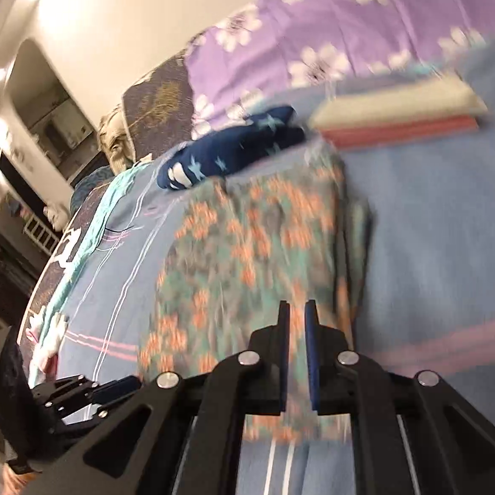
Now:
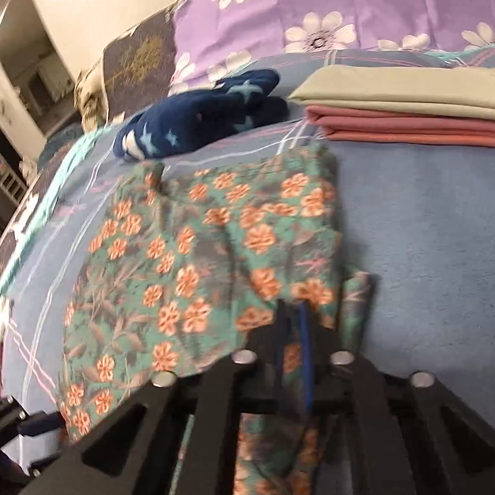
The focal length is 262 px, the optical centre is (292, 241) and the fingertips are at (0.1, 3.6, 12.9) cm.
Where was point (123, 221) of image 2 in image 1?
[202, 216]
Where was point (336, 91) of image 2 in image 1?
[339, 118]
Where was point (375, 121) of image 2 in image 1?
[372, 133]
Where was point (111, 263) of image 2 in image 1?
[197, 242]
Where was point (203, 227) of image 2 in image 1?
[267, 207]
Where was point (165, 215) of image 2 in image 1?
[236, 207]
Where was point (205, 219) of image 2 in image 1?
[268, 203]
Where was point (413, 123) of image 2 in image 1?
[399, 130]
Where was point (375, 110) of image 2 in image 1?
[371, 126]
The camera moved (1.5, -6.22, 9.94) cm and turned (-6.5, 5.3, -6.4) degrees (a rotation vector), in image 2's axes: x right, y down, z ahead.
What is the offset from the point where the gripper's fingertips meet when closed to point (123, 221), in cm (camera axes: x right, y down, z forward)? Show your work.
Match in image 1: (202, 216)
Lens distortion: too large to triangulate
Depth by eye ~ 20.0 cm
Right of the camera ~ -15.3 cm
Down from the camera ~ -1.8 cm
Offset = (right, down, depth) - fingertips = (-15.3, -1.8, 20.0) - (0.1, 3.6, 12.9) = (-15.4, -5.4, 7.1) cm
If I closed now, would that point be between the fingertips? no
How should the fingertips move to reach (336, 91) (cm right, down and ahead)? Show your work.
Match in image 1: (339, 118)
Lens distortion: too large to triangulate
Depth by eye ~ 18.4 cm
Right of the camera ~ 3.6 cm
Down from the camera ~ -12.2 cm
Offset = (right, down, depth) - fingertips = (3.6, -12.2, 18.4) - (0.1, 3.6, 12.9) = (3.5, -15.8, 5.5) cm
If I closed now, would that point be between the fingertips? no
